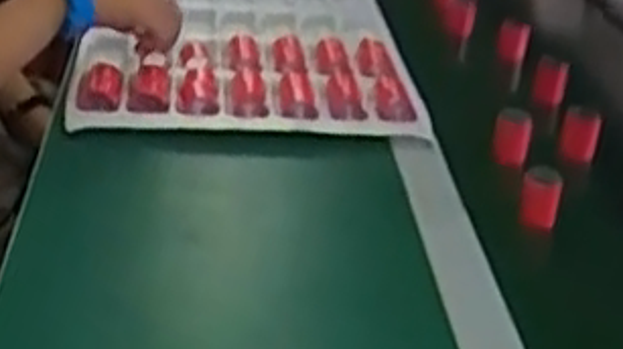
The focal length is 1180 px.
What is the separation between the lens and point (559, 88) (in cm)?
115.9

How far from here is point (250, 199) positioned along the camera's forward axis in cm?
92.2

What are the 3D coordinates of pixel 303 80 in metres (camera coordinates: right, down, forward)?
(-0.008, -0.087, 1.096)

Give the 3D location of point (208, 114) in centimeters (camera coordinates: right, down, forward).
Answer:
(-8.9, -5.2, 101.7)

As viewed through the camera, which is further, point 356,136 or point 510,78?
point 510,78

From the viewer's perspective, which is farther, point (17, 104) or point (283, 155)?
point (17, 104)

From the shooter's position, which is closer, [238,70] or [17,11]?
[17,11]

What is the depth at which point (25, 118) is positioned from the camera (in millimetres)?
1307

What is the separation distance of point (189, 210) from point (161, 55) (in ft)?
0.86

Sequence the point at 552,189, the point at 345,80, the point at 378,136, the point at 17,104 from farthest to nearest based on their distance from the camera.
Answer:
the point at 17,104 → the point at 345,80 → the point at 378,136 → the point at 552,189

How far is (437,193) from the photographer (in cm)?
96.2

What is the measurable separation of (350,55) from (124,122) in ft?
0.88

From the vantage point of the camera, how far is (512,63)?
132.9cm

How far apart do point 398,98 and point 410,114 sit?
0.03m

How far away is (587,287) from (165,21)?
1.508 ft

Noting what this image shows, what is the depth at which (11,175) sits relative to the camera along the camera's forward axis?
4.096 feet

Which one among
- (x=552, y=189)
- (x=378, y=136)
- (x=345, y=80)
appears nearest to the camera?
(x=552, y=189)

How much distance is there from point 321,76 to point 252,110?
0.332ft

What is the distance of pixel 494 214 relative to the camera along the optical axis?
1.15 m

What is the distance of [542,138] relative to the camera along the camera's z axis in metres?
1.16

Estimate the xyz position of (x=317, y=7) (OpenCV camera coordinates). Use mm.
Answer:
(6, -188, 1339)

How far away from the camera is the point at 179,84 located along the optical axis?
1059 mm
